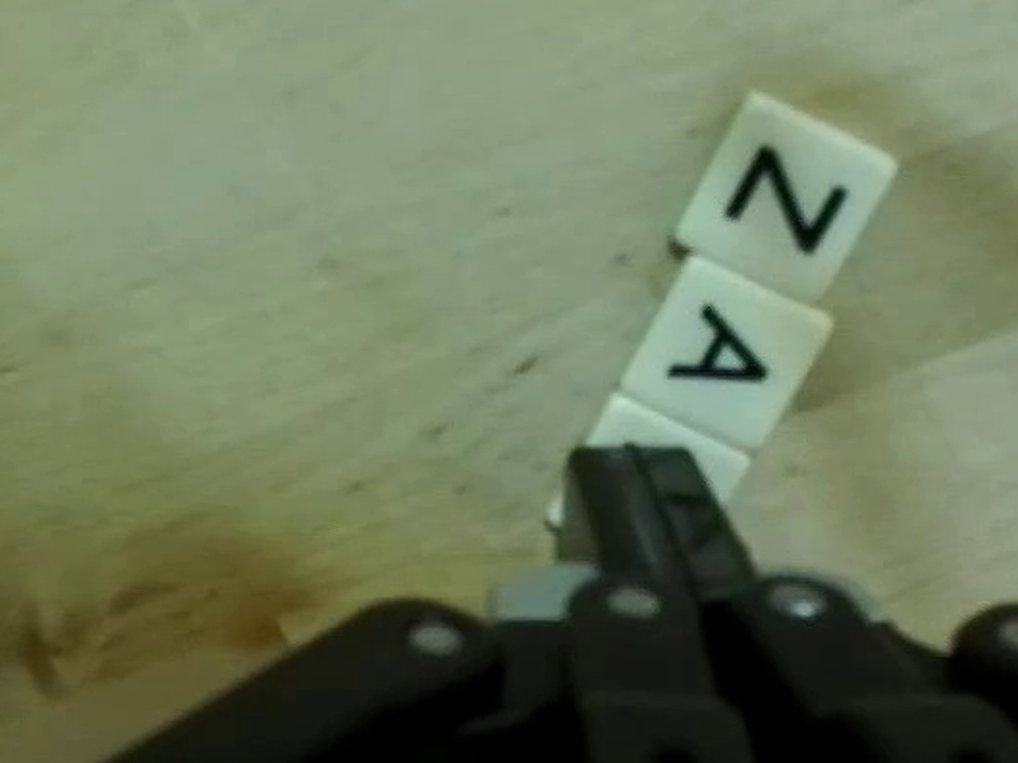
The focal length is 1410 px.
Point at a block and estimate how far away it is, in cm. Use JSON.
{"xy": [791, 191], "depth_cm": 16.2}
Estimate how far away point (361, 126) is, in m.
0.164
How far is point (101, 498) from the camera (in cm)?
18.1
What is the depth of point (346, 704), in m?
0.111
